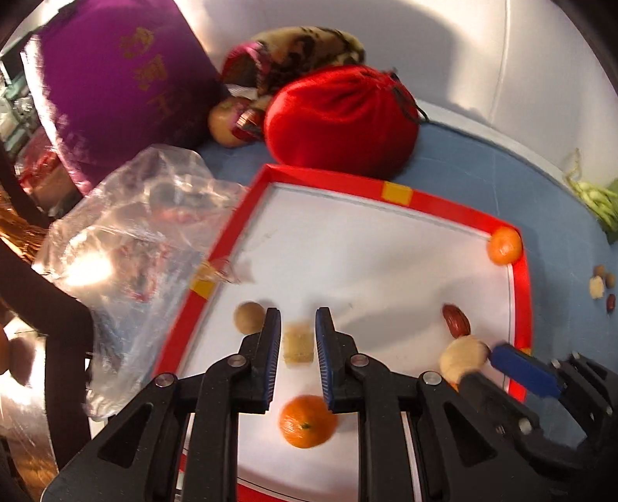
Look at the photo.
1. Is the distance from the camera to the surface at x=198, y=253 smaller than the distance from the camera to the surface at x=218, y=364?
No.
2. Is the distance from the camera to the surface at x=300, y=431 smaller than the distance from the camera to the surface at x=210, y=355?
Yes.
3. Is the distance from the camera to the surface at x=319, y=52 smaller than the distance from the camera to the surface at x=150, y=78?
No.
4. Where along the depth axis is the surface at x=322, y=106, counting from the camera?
0.20 m.
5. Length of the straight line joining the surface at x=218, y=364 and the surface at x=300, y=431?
0.07 m.
